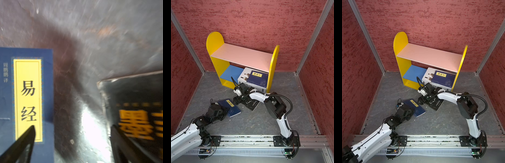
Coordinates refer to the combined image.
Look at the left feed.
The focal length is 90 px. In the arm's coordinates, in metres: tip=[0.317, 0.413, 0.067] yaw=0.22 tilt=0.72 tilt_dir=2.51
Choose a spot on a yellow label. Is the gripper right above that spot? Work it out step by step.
Yellow label: pixel (28, 101)
Where the gripper would land: (86, 117)
Error right in the image ≈ -0.046 m
Error up in the image ≈ 0.028 m
Image right, in the arm's axes = (cos(yaw), sin(yaw)) = (cos(0.22), sin(0.22)) = (0.976, 0.218)
Image up, in the arm's axes = (-sin(yaw), cos(yaw)) = (-0.218, 0.976)
Move = error right * image right + error up * image up = -0.046 * (0.976, 0.218) + 0.028 * (-0.218, 0.976) = (-0.051, 0.017) m
Goal = tip + move = (0.317, 0.413) + (-0.051, 0.017) = (0.266, 0.430) m
Distance to move = sqrt((-0.051)^2 + 0.017^2) = 0.054 m
Lined up (within 0.02 m)? 0.054 >= 0.02, so no
